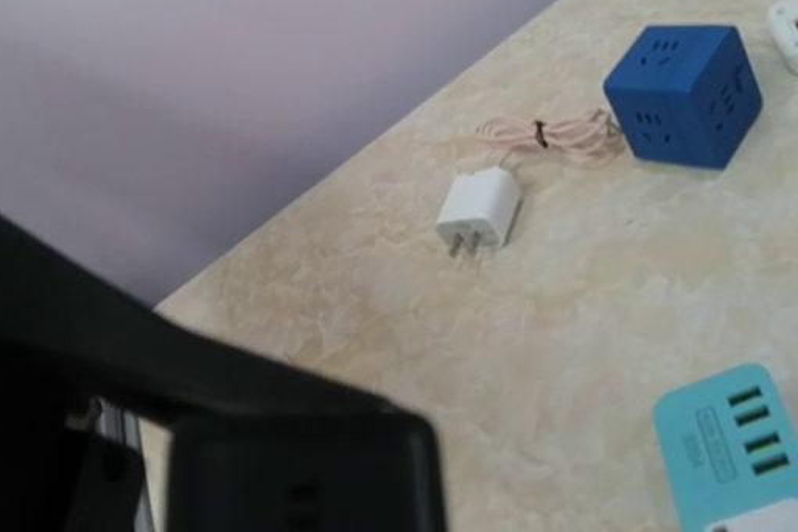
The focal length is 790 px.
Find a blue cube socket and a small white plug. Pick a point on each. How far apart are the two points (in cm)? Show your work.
Blue cube socket: at (682, 92), depth ≈ 38.2 cm
Small white plug: at (484, 198), depth ≈ 46.7 cm
Difference across the image ≈ 10.3 cm
Depth difference = 46.7 - 38.2 = 8.5 cm
Straight-line distance = √(difference across the image² + depth difference²) = √(10.3² + 8.5²) = 13.4 cm
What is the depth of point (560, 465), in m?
0.328
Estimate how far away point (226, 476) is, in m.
0.068
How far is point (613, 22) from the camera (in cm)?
58.1
